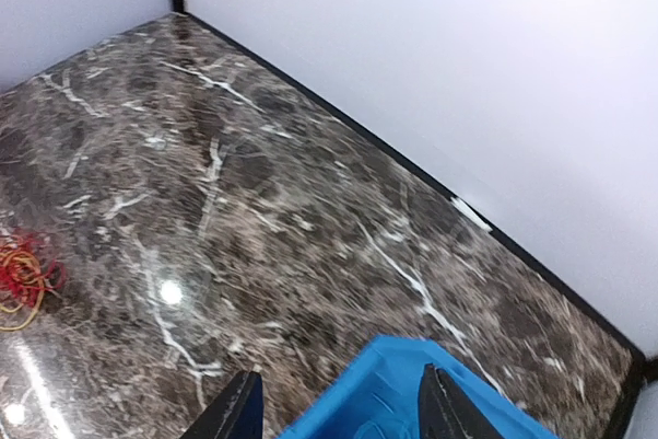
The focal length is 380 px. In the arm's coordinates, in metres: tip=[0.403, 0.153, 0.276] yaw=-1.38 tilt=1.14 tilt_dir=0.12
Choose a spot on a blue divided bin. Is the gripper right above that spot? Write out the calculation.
Blue divided bin: pixel (363, 418)
Where the gripper would land: (299, 431)
Offset right in the image: about 0.062 m
Offset up in the image: about 0.017 m
Image right, in the arm's axes = (cos(yaw), sin(yaw)) = (cos(-1.38), sin(-1.38)) = (0.190, -0.982)
Image up, in the arm's axes = (-sin(yaw), cos(yaw)) = (0.982, 0.190)
Move = offset right * image right + offset up * image up = 0.062 * (0.190, -0.982) + 0.017 * (0.982, 0.190) = (0.028, -0.058) m
Goal = tip + move = (0.403, 0.153) + (0.028, -0.058) = (0.431, 0.095) m
Length of the move = sqrt(0.028^2 + (-0.058)^2) = 0.064 m
Lined up (within 0.02 m)? 0.064 >= 0.02, so no
